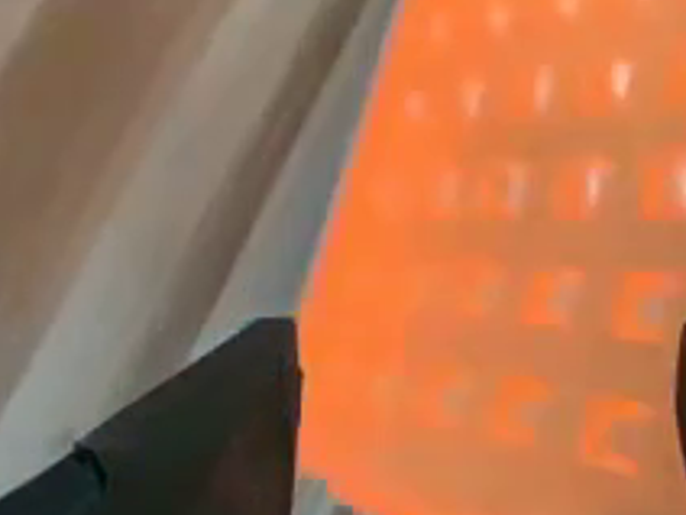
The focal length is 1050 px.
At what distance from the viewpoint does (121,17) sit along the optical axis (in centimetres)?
24.6

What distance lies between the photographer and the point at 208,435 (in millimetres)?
79

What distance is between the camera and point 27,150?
0.760 ft

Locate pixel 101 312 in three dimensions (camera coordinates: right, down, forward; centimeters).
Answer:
(-5.7, 1.3, 25.5)

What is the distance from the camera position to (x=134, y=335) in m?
0.264

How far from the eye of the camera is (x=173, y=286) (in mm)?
272

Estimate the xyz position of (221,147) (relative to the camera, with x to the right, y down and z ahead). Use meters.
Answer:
(-0.032, -0.029, 0.278)

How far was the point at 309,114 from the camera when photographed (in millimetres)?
305

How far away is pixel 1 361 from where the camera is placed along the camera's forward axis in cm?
23.5

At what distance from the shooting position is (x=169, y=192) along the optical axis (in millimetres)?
266

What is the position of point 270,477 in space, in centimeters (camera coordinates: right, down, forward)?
(-0.6, 1.9, 9.1)

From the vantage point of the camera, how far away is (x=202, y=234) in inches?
10.92
